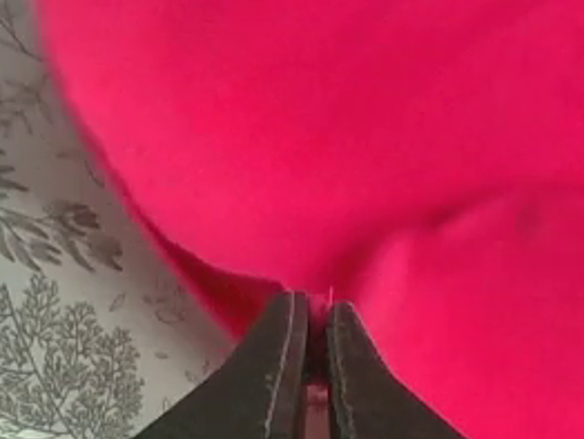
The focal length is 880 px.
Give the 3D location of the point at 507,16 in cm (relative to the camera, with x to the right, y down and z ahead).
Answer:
(10.7, -10.1, 43.1)

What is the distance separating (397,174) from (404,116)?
1.06 inches

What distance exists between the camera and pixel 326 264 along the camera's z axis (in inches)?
14.11

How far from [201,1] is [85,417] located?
0.522 ft

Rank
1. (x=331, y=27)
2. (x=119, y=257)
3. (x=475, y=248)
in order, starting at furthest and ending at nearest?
(x=475, y=248), (x=331, y=27), (x=119, y=257)

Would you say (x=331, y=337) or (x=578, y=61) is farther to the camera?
(x=578, y=61)

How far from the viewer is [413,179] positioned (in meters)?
0.394

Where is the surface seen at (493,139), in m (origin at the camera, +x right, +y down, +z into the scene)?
(0.099, -0.039, 0.424)

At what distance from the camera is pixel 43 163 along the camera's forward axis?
0.291 metres

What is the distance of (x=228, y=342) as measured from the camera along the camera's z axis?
12.88 inches

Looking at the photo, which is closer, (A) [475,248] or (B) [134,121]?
(B) [134,121]

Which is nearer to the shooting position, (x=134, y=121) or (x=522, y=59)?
(x=134, y=121)

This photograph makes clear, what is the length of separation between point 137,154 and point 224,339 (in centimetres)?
7.5

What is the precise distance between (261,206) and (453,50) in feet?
0.434

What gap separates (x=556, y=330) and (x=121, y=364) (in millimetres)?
229

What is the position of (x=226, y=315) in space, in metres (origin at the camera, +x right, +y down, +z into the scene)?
(-0.024, 0.035, 0.318)

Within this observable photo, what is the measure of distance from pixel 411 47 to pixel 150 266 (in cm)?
16.4

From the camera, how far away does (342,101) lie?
0.373 metres

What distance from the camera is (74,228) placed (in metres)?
0.295

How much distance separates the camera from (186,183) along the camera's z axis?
323mm

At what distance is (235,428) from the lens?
90 millimetres

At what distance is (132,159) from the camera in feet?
1.012

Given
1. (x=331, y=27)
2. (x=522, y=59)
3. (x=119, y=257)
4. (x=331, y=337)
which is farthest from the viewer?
(x=522, y=59)
